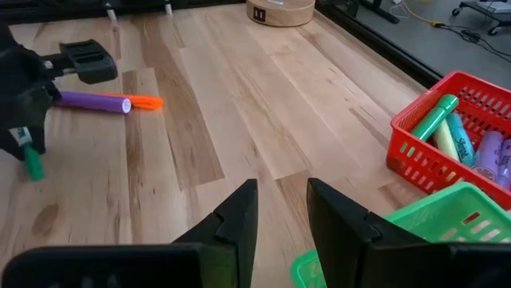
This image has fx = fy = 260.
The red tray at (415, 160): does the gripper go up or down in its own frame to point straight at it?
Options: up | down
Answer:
down
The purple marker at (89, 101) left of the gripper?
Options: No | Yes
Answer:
Yes
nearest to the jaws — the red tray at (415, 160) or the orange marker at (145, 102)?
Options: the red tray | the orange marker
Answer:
the red tray
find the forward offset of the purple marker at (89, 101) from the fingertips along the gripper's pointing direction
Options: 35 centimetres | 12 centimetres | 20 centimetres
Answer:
20 centimetres
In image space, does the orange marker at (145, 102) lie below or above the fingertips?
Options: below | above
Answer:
above
